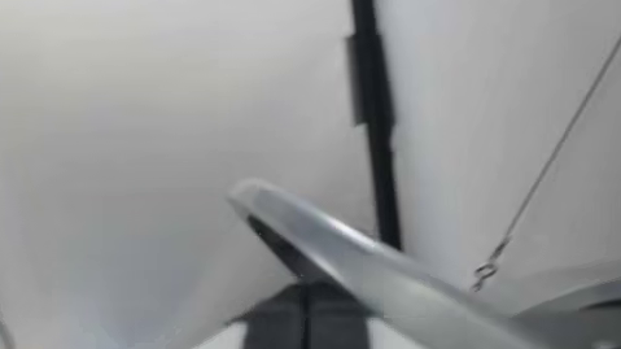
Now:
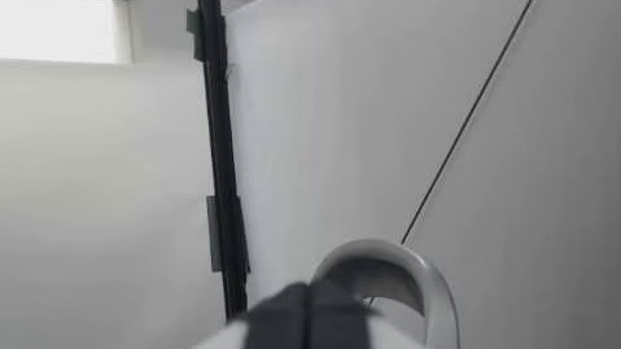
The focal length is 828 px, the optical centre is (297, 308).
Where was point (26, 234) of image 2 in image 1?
[145, 97]
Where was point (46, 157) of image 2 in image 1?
[159, 7]
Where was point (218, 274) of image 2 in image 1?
[359, 127]
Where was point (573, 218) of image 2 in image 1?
out of view
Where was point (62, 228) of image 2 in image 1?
[184, 88]
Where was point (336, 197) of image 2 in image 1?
[509, 17]
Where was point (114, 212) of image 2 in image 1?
[239, 64]
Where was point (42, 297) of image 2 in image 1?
[168, 167]
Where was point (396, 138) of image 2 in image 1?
out of view
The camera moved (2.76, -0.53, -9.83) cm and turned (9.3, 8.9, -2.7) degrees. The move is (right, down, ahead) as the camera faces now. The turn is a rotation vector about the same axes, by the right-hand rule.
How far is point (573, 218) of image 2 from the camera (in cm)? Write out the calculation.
Match in image 1: out of view, so can't triangulate
Depth ≈ 46.8 cm
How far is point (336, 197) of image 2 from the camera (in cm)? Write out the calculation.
Match in image 1: (509, 17)
Lens distortion: small
Without the rotation = (509, 17) rotated by (-9.3, -8.9, 2.7) degrees = (380, 173)
Shift in x = 380 − 336 = 44 px
Pixels from centre = 380 − 297 = 83 px
Depth = (focal length × move right − pixels from centre × move ahead) / shift = (828 × 2.76 − 83 × (-9.83)) / 44 = (2285.28 − (-815.89)) / 44 = 3101.17 / 44 = 70.5 cm
